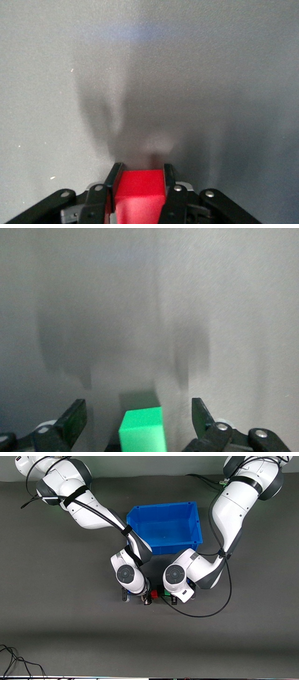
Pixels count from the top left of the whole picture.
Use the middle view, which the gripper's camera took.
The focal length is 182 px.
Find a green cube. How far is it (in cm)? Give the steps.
Pixel: (142, 429)
Edge pixels: (118, 434), (163, 428)
Size in pixels = sqrt((163 - 118)^2 + (434 - 428)^2) = 45 px
True size ≈ 3.5 cm
Distance from the camera = focal length * true size / size in pixels = 182 * 3.5 / 45 = 14.2 cm
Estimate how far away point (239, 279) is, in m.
0.157
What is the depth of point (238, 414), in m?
0.170
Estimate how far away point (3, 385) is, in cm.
17.9
